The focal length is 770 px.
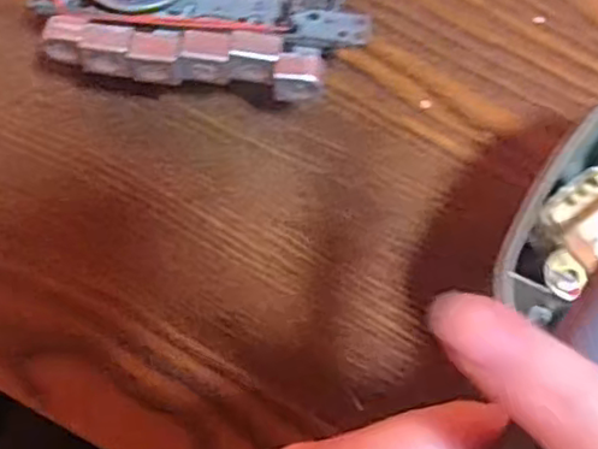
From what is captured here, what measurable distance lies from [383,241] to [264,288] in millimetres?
46

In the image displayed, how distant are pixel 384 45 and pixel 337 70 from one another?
2.2cm

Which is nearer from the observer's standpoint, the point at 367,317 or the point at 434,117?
the point at 367,317

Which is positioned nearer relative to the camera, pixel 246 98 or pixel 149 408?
pixel 149 408

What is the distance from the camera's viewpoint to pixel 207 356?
0.837 ft

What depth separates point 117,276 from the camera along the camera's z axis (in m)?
0.266

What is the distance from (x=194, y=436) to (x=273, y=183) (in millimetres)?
94

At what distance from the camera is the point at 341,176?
0.285 metres

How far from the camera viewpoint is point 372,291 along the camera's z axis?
0.267m

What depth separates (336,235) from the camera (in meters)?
0.275

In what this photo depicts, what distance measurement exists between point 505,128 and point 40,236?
0.176 meters

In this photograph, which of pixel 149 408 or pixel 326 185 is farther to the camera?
pixel 326 185

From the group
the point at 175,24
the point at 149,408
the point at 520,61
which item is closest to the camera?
the point at 149,408

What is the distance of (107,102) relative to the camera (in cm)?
29.4

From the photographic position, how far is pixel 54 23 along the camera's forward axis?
0.266 meters

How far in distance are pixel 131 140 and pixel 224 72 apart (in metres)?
0.048

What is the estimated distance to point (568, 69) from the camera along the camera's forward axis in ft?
1.000

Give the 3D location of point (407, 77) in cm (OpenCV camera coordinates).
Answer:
(4.2, -5.7, 30.2)

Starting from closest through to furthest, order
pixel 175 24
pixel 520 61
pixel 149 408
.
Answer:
pixel 149 408 → pixel 175 24 → pixel 520 61

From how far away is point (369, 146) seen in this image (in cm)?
29.0

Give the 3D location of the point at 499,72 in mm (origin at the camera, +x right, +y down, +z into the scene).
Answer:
(78, -59, 305)

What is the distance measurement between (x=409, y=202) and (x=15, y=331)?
0.476 feet

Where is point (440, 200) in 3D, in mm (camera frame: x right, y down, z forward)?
(51, -9, 282)
